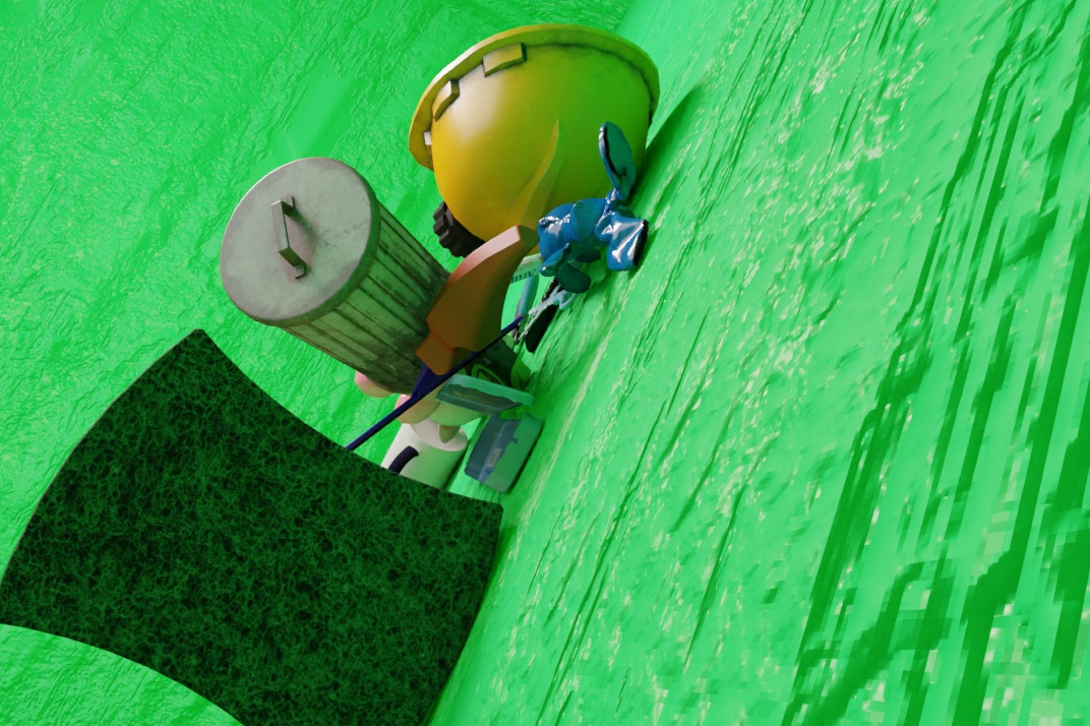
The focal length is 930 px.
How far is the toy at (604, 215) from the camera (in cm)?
69.4
